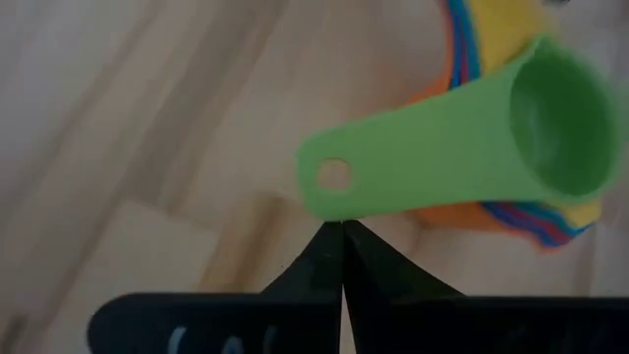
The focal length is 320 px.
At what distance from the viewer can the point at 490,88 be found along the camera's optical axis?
0.108 m

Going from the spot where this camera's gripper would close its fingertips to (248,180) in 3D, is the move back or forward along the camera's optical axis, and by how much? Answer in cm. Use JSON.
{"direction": "forward", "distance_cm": 3.7}

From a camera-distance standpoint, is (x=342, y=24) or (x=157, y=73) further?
(x=342, y=24)

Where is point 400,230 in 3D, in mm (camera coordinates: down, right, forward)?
(27, 44, 169)

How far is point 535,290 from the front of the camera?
0.193 meters

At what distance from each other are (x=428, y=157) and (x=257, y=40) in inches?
4.17

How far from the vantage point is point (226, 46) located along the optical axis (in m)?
0.154

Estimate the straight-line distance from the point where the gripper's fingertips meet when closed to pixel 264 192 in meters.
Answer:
0.053

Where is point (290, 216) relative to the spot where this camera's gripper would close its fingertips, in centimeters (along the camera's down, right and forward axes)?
(-0.2, -2.3, 4.0)

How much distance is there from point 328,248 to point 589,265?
22.8cm

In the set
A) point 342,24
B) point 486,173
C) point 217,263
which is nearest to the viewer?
point 486,173

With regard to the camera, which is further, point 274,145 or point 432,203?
point 274,145

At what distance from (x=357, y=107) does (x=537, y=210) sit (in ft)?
0.317

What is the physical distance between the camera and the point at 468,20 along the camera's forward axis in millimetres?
119

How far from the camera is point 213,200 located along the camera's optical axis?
140 millimetres

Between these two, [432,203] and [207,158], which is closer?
[432,203]

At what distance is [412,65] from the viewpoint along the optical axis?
191 millimetres

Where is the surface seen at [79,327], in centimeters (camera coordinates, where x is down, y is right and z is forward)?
(5.5, -8.8, 11.6)

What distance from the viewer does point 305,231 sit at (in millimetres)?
151

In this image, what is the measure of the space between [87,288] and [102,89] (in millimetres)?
80

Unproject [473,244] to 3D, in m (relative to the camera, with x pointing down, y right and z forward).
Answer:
(0.037, 0.090, 0.183)

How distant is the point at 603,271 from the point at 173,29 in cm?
30.4

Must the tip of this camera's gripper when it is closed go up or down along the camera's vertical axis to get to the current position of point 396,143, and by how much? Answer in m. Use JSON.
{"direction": "up", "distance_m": 0.032}

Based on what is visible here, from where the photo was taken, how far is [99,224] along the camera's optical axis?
0.124 metres

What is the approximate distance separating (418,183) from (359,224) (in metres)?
0.026

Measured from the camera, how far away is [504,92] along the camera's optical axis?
0.352ft

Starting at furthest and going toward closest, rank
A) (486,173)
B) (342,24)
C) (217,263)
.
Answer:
1. (342,24)
2. (217,263)
3. (486,173)
